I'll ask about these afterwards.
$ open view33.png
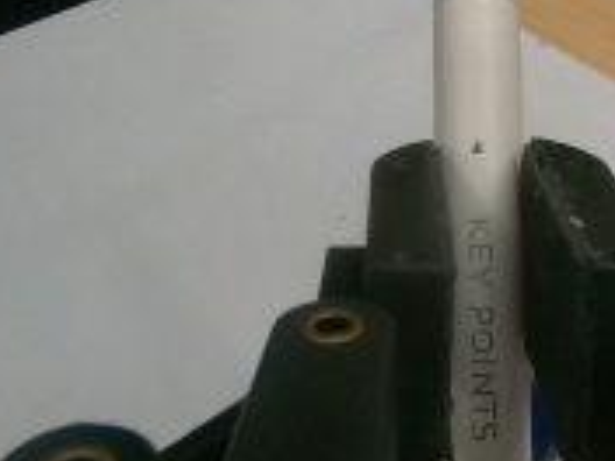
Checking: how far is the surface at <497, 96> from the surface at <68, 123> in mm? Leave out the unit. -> 309
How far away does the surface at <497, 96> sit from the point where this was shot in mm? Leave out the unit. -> 91
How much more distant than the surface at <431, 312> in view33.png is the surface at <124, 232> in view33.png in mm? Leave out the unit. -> 244
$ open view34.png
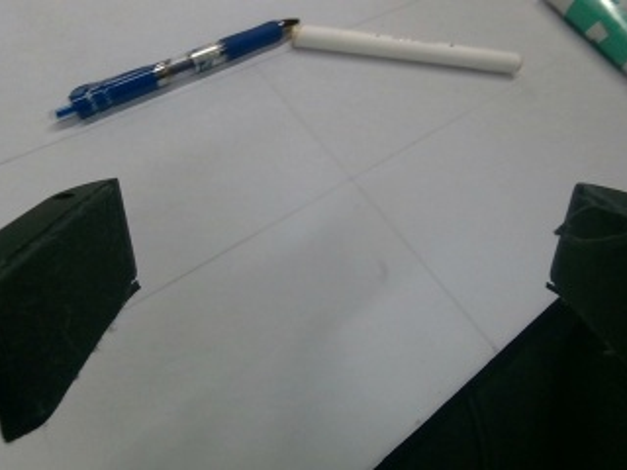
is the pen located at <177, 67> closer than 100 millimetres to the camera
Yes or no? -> no
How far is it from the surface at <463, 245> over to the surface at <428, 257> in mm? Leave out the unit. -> 21
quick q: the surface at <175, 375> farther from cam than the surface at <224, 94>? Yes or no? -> no
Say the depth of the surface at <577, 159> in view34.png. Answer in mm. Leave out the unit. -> 252
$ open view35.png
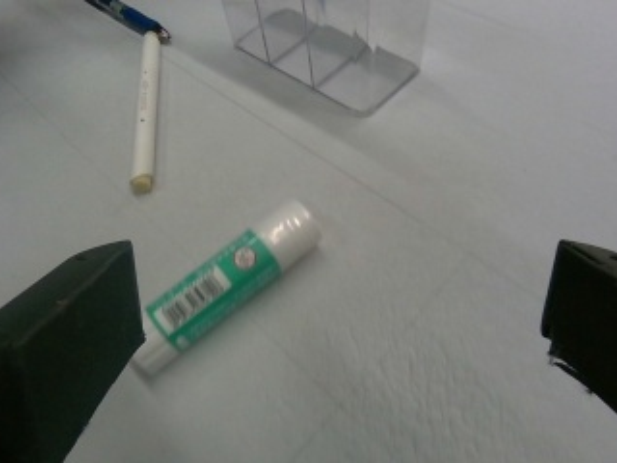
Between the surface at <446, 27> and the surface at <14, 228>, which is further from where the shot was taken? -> surface at <446, 27>
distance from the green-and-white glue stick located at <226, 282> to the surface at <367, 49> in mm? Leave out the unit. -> 139
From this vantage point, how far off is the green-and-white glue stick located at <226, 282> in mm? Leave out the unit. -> 180
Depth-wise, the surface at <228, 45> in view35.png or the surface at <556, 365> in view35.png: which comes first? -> surface at <556, 365> in view35.png
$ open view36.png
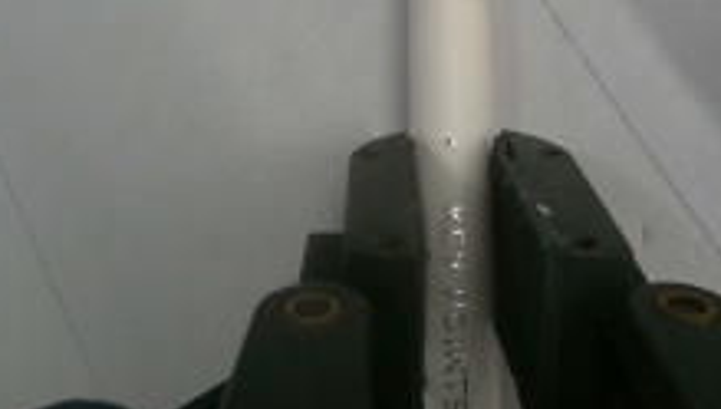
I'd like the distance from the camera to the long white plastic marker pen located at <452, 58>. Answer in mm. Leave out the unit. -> 92
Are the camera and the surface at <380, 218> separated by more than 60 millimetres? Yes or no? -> yes
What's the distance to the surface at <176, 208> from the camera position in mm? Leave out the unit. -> 115
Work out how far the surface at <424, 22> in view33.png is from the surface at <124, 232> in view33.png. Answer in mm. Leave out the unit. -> 193
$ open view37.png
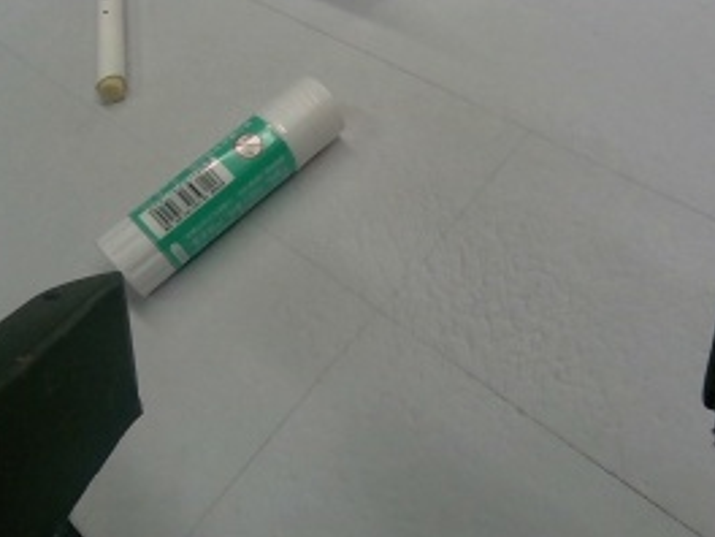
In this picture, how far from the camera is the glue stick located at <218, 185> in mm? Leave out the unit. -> 201
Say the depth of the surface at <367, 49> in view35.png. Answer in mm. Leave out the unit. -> 218
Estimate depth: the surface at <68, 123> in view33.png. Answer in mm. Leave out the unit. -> 368
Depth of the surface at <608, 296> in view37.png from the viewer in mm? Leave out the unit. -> 190
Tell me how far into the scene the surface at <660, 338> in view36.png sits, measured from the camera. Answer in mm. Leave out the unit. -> 64
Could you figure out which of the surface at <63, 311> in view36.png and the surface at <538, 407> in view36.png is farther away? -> surface at <63, 311> in view36.png
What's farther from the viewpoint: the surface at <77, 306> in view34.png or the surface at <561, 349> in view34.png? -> surface at <561, 349> in view34.png
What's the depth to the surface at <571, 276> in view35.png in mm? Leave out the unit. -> 84
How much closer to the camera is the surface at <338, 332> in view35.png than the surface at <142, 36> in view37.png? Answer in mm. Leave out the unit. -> 94
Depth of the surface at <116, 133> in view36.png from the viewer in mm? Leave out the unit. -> 118
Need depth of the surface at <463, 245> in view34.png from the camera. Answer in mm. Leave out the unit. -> 213
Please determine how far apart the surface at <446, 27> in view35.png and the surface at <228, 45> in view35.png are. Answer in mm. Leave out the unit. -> 156
